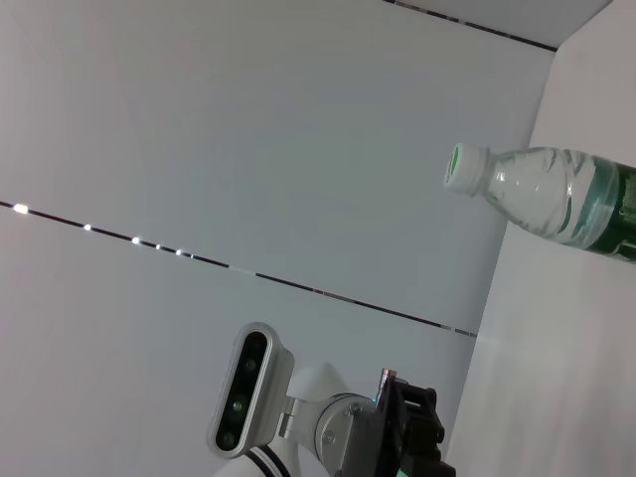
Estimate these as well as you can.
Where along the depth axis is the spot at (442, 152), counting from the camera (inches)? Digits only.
32.4
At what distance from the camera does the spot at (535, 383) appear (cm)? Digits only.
59.5
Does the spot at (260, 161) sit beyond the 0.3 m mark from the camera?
yep
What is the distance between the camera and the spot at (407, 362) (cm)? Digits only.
82.7
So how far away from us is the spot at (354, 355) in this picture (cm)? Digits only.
82.4
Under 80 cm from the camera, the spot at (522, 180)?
yep
